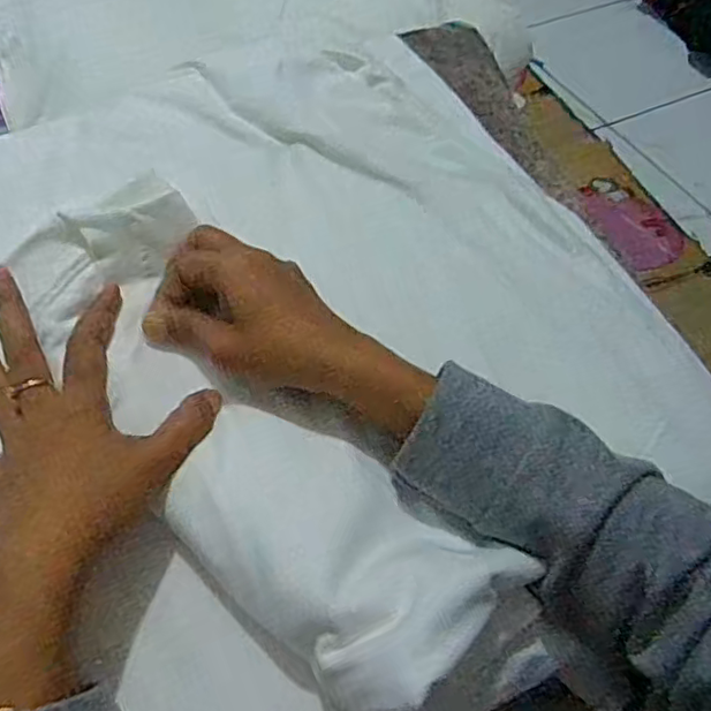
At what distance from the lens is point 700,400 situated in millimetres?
412

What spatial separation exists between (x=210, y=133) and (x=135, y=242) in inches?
4.44

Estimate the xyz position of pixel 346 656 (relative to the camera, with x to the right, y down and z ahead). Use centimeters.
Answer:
(-0.4, 13.2, 29.2)

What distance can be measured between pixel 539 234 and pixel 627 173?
65.4 centimetres

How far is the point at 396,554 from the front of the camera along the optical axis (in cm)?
32.1

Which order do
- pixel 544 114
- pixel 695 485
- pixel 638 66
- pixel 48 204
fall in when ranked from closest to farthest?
pixel 695 485 < pixel 48 204 < pixel 544 114 < pixel 638 66

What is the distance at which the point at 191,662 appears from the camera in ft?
1.094

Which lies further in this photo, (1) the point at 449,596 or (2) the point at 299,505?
(2) the point at 299,505

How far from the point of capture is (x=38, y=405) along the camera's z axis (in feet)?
1.148

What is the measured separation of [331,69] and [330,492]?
0.315 metres

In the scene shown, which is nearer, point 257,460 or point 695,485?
point 257,460

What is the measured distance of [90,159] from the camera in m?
0.468

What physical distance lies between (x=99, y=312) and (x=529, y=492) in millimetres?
249

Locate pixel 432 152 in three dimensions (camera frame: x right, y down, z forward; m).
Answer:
(0.054, -0.142, 0.478)

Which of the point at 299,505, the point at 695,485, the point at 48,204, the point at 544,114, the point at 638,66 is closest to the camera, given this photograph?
the point at 299,505

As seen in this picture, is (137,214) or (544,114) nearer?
(137,214)

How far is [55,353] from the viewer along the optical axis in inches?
14.47

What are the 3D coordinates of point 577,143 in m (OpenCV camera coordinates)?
(0.350, -0.333, 1.063)

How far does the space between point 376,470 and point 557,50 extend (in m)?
1.594

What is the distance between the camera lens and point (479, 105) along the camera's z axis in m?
0.520

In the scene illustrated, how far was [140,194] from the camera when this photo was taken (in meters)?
0.401

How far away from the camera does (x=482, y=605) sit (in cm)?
30.6

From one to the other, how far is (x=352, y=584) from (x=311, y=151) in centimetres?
28.9
